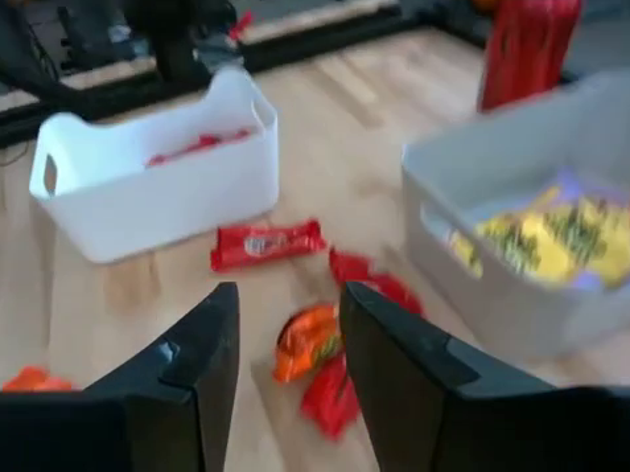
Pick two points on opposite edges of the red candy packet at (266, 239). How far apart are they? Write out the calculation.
True size ≈ 8.5 cm
Edge pixels: (212, 251), (319, 229)
Size in the image = √((319 − 212)² + (251 − 229)²) = 109 px
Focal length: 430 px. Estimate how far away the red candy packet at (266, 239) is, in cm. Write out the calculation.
Depth = focal length × true size / size in the image = 430 × 8.5 / 109 = 33.5 cm
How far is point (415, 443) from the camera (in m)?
0.069
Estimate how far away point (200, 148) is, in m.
0.437
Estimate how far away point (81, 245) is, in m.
0.340
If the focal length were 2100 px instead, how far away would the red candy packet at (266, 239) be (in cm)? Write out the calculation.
Depth = focal length × true size / size in the image = 2100 × 8.5 / 109 = 163.8 cm
